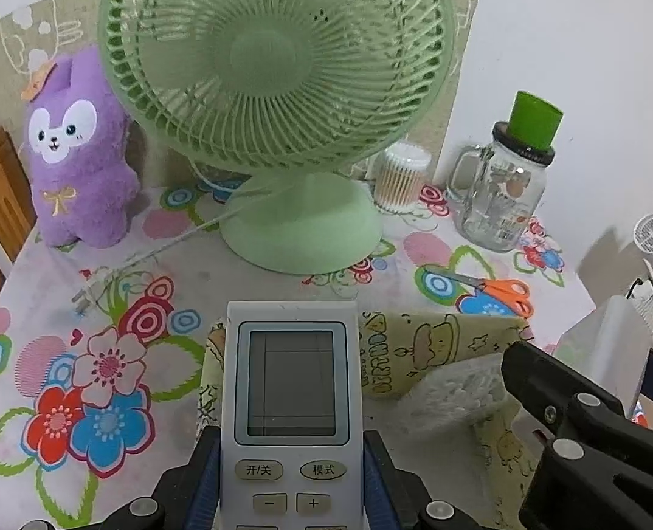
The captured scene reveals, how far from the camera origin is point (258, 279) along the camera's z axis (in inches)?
13.66

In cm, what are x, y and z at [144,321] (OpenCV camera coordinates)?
(-16.0, 4.5, 29.9)

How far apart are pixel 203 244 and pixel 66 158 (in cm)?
17.6

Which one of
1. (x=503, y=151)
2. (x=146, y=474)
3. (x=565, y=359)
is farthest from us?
(x=503, y=151)

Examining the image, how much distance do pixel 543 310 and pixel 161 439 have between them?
1.292ft

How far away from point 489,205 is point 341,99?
24.9 centimetres

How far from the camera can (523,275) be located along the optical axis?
1.317 ft

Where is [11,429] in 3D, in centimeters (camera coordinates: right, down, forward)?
(-26.2, 12.3, 20.5)

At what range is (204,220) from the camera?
40.4cm

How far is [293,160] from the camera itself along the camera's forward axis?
0.838 ft

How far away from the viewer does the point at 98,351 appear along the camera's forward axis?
0.272 metres

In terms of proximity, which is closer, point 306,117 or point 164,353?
point 306,117

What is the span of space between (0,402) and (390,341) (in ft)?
1.085

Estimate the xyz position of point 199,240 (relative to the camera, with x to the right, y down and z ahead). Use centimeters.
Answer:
(-13.2, -2.8, 37.9)

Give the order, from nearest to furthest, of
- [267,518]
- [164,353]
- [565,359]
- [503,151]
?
[267,518] < [565,359] < [164,353] < [503,151]

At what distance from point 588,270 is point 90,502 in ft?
3.186

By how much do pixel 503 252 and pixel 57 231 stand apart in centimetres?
51.6

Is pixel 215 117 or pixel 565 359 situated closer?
pixel 565 359

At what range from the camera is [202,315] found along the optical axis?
31.1 cm

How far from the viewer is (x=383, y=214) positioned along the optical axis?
44.3cm

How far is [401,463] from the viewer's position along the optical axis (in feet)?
0.749

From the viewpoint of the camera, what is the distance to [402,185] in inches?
16.68
